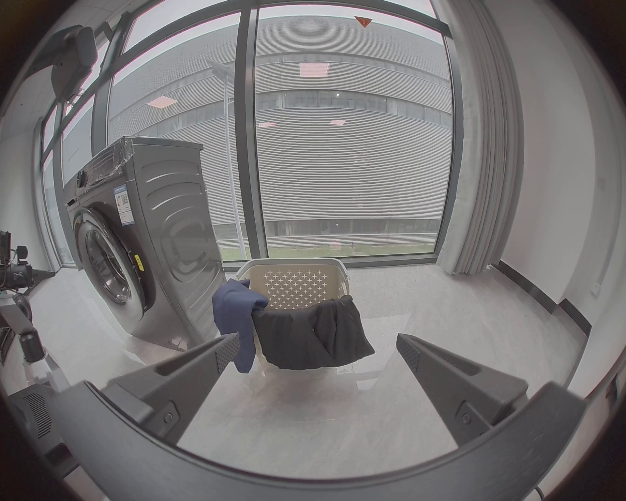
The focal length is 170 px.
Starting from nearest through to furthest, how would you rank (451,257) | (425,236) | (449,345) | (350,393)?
1. (350,393)
2. (449,345)
3. (451,257)
4. (425,236)

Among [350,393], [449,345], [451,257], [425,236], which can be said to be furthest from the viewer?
[425,236]

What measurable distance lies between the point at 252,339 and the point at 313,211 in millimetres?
896

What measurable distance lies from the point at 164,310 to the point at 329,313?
0.562 metres

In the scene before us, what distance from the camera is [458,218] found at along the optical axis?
937mm

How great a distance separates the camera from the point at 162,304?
439 millimetres

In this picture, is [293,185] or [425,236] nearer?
[293,185]

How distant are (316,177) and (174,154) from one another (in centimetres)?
79.9

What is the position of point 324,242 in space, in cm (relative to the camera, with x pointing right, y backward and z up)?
(8.1, -124.4, 5.6)

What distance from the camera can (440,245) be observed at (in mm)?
1249

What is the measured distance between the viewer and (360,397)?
45.9 centimetres

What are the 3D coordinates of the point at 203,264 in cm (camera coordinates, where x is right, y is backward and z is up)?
(-46.7, -64.4, -6.1)

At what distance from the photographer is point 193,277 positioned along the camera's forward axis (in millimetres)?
574

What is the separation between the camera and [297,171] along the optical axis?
1020 mm

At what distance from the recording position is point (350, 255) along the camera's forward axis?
4.261ft

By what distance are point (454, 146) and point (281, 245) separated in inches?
60.27

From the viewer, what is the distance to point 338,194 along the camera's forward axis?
1099 millimetres

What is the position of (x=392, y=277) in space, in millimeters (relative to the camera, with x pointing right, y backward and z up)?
(546, -1111, -190)

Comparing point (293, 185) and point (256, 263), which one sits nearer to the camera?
point (256, 263)

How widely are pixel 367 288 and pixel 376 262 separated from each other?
11.71 inches

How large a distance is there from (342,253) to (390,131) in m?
0.931

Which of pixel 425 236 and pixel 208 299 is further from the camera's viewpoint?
pixel 425 236

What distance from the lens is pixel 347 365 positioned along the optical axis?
0.579 metres
